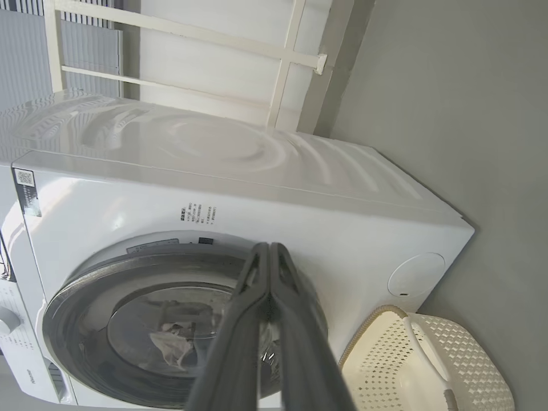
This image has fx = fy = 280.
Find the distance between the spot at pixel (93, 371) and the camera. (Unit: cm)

Approximately 42.8 cm.

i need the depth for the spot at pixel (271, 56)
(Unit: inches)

Its depth is about 38.0 in.

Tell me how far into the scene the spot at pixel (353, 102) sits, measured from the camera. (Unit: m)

That's 0.933 m.

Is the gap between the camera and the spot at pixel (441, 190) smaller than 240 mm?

no

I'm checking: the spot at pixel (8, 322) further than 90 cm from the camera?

no

